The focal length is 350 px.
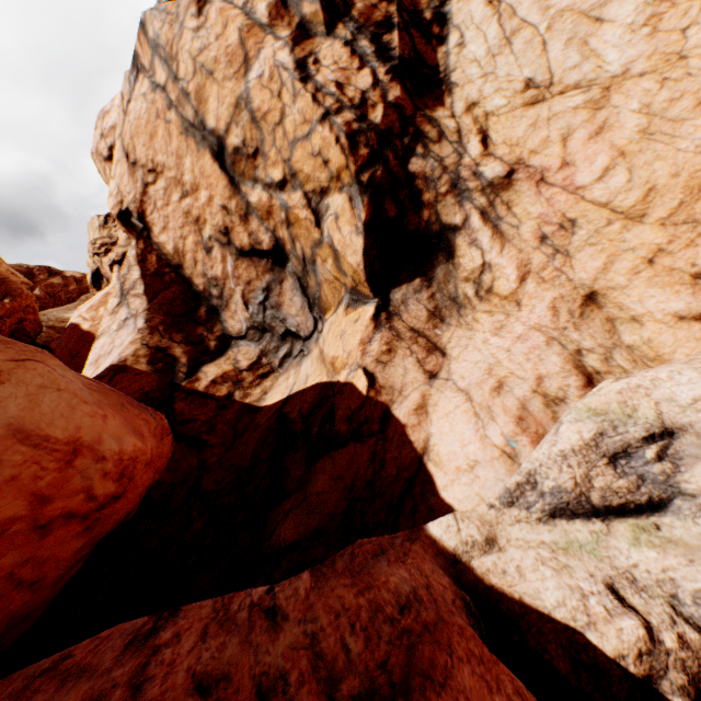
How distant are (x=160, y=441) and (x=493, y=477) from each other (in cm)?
657

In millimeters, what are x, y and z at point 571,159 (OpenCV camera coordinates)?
(6046, -5236, 9602)

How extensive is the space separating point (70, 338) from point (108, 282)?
97.8ft

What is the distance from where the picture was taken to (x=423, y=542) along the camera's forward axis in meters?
5.29

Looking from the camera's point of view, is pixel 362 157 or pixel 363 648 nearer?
pixel 363 648

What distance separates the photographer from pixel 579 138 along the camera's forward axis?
9711 millimetres

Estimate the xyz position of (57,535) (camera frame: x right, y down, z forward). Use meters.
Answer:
(-4.28, 2.70, 5.12)

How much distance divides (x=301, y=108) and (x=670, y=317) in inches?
455

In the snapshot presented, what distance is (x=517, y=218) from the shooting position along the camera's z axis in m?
10.0

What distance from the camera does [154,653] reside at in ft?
13.0

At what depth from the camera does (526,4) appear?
11.1m

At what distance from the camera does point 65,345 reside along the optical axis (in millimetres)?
17859

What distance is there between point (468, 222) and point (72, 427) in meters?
10.8

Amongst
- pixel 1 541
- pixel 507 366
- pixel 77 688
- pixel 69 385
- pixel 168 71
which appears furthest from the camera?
pixel 168 71

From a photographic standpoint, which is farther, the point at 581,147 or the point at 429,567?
the point at 581,147

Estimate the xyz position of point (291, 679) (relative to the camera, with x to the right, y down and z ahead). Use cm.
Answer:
(-55, 308, 328)

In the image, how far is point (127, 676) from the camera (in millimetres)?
3688

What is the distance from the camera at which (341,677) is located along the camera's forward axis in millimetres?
3234

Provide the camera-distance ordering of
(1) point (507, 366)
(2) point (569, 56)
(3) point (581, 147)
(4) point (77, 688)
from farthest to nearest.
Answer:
(2) point (569, 56) → (3) point (581, 147) → (1) point (507, 366) → (4) point (77, 688)

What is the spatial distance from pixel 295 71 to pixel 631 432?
13137 mm

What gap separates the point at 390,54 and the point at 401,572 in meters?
14.2

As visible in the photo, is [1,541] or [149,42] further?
[149,42]

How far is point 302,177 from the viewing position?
11742mm
